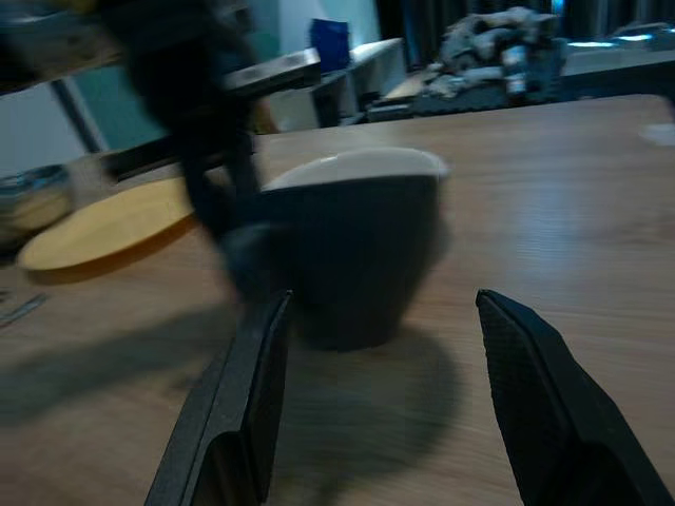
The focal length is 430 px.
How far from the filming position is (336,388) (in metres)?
0.217

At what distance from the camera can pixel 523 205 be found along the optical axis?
1.049 feet

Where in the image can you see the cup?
[354, 264]

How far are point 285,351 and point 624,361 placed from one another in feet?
0.569

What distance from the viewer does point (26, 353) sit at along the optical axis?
31.0 centimetres

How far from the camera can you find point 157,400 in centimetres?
24.2

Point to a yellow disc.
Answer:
[107, 227]

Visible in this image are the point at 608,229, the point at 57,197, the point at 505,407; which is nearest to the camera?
the point at 505,407

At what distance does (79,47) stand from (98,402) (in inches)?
8.05

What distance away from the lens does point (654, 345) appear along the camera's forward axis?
0.644 ft

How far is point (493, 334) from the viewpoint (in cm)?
10.0

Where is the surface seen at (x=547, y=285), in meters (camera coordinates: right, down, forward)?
(0.120, 0.021, 0.244)

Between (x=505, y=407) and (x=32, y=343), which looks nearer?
(x=505, y=407)

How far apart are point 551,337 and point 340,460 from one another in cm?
13.4

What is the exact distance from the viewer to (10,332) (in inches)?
13.47

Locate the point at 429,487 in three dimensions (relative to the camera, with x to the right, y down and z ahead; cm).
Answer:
(3.5, 9.3, 16.5)

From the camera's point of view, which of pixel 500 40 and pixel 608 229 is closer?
pixel 608 229

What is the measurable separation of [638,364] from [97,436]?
271 mm

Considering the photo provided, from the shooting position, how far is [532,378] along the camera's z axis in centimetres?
7.7
